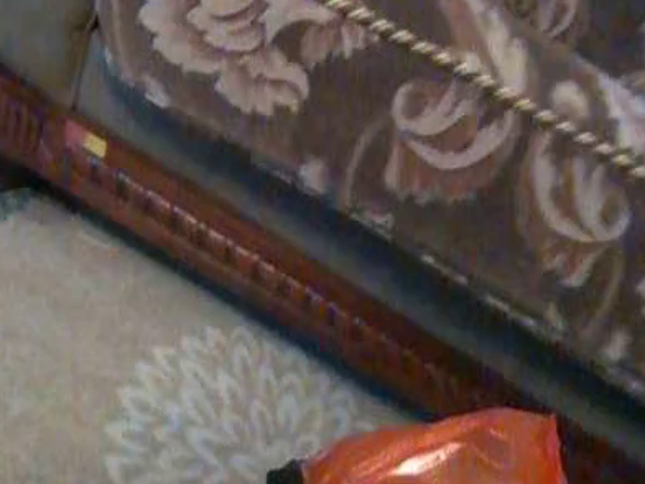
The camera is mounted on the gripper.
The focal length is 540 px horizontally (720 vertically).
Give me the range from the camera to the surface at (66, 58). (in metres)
0.670 m
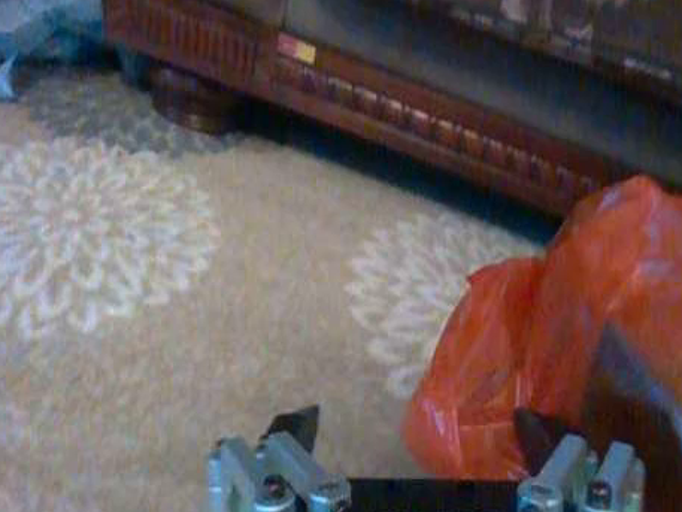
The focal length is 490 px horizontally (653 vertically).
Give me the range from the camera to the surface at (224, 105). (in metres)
0.830 m
